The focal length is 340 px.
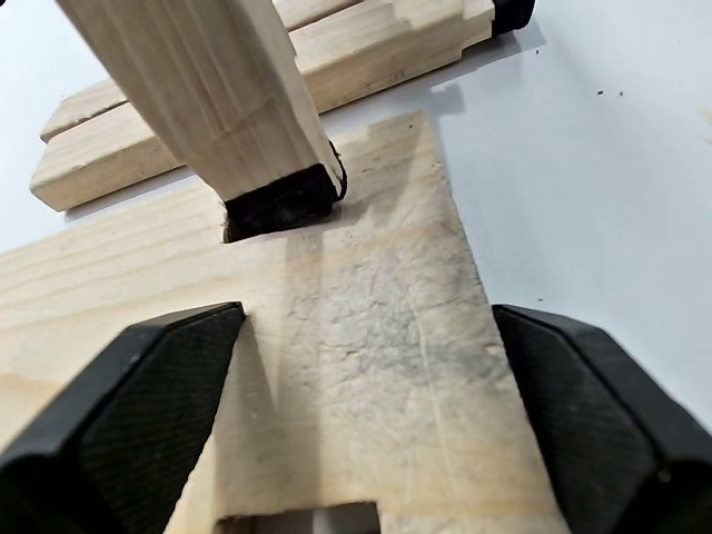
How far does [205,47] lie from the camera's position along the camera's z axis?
0.240 feet

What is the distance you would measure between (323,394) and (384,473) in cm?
2.2

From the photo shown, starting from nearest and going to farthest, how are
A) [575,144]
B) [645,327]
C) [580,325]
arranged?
[580,325], [645,327], [575,144]

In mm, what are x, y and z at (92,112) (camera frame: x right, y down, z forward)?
(-145, -96, 180)

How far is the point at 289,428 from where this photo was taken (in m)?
0.078

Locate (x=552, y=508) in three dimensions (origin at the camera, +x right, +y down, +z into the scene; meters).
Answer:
(0.034, 0.039, 0.060)

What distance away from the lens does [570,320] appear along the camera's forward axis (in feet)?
0.237

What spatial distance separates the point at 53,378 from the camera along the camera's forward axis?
0.344ft

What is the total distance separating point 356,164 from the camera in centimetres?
11.2

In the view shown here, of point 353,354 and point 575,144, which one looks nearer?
point 353,354

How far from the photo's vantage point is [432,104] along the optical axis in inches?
5.92

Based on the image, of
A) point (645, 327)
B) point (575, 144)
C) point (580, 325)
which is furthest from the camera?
point (575, 144)

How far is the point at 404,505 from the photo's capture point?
66 millimetres

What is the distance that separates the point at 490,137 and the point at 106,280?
153mm

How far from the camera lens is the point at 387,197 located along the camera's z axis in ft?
0.330

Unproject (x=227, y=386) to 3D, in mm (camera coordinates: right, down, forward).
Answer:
(-35, 25, 88)

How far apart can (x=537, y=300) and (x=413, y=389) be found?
2.21 inches

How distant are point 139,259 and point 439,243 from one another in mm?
103

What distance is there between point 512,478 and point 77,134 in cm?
24.4

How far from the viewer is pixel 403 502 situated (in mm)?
66

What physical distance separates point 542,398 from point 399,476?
0.033 metres

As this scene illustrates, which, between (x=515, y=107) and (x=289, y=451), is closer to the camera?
(x=289, y=451)

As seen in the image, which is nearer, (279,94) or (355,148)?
(279,94)
